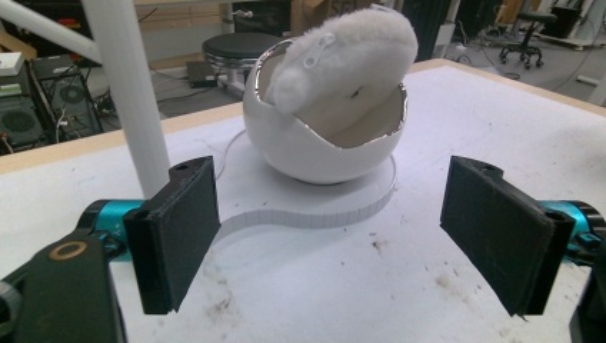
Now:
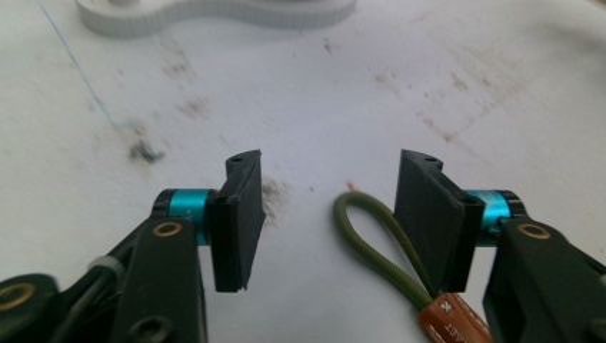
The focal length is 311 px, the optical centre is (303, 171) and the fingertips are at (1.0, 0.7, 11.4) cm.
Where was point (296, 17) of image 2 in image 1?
[338, 216]
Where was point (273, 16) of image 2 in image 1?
[315, 219]
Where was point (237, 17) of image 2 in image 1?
[278, 224]
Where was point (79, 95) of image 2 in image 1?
out of view
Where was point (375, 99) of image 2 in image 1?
[444, 317]
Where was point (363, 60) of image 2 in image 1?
[418, 257]
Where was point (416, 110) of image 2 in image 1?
[498, 328]
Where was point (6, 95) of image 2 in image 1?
out of view
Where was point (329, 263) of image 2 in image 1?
out of view
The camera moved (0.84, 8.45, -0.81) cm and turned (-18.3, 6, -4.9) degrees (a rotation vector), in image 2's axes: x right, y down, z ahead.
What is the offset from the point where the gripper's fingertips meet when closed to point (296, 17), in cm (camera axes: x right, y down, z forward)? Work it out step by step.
Match in image 1: (338, 216)
Lens distortion: small
Corrected for the turn = (338, 216) rotated by (18.3, -6, 4.9) degrees = (305, 117)
Disparity in y = 117 - 17 = 100 px
Pixels from centre = 117 - 171 = -54 px
Depth = (focal length · move down - pixels from centre · move ahead) / disparity = (311 · 8.45 - (-54) · (-0.81)) / 100 = (2627.95 - 43.74) / 100 = 2584.21 / 100 = 25.8 cm
Right of the camera = (x - centre x) · depth / focal length = (296 - 303) · 25.8 / 311 = -0.6 cm
Down from the camera = (y - centre y) · depth / focal length = (17 - 171) · 25.8 / 311 = -12.8 cm
From the fingertips = (right, down, depth) - fingertips = (-0.6, -12.8, 25.8) - (1.0, 0.7, 11.4) = (-1.6, -13.5, 14.4) cm
Would the fingertips close on that exact spot? no
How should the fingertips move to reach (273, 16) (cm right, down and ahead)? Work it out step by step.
Match in image 1: (315, 219)
Lens distortion: small
Corrected for the turn = (315, 219) rotated by (18.3, -6, 4.9) degrees = (282, 118)
Disparity in y = 118 - 16 = 102 px
Pixels from centre = 118 - 171 = -53 px
Depth = (focal length · move down - pixels from centre · move ahead) / disparity = (311 · 8.45 - (-53) · (-0.81)) / 102 = (2627.95 - 42.93) / 102 = 2585.02 / 102 = 25.3 cm
Right of the camera = (x - centre x) · depth / focal length = (273 - 303) · 25.3 / 311 = -2.4 cm
Down from the camera = (y - centre y) · depth / focal length = (16 - 171) · 25.3 / 311 = -12.6 cm
From the fingertips = (right, down, depth) - fingertips = (-2.4, -12.6, 25.3) - (1.0, 0.7, 11.4) = (-3.4, -13.3, 13.9) cm
Would the fingertips close on that exact spot? no
